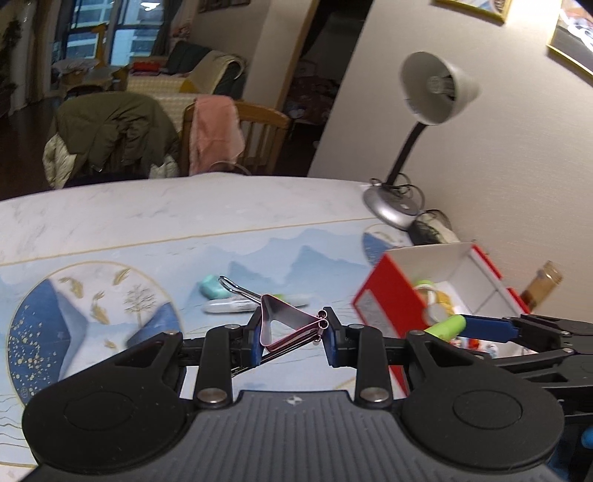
Input: distance from camera to the pink binder clip at (285,322)? Give it in inches. Return JSON.
Output: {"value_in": 5.6}
Input: distance from camera to pixel (215,374)? Give it in inches. Return JSON.
Output: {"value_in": 2.7}
Input: distance from camera to pixel (520,162)? Give it in inches. Return JSON.
Output: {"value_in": 21.5}
